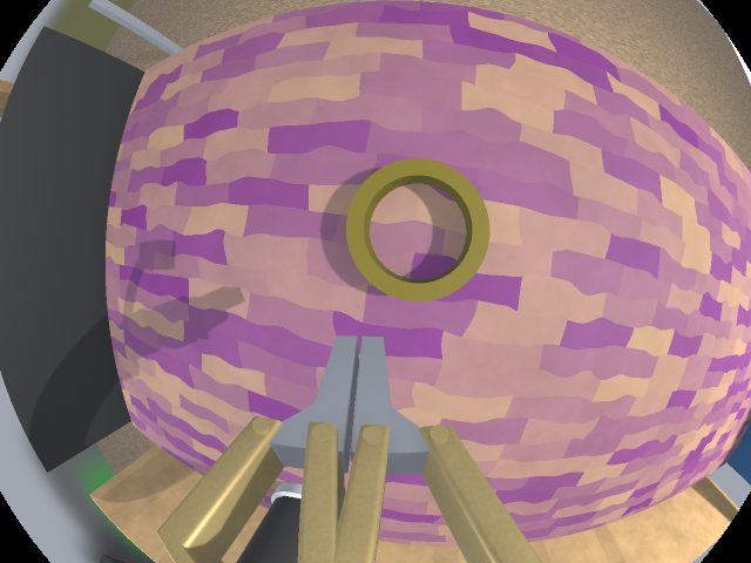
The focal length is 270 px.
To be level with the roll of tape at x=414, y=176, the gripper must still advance 12.0cm.
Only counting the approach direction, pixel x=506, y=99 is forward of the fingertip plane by 15.8cm.
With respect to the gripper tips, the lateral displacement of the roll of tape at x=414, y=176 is 3.1cm to the right.
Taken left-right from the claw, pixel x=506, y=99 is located 11.6cm to the right.
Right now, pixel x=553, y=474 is 31.4cm from the gripper tips.
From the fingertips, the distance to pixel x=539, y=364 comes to 18.9cm.
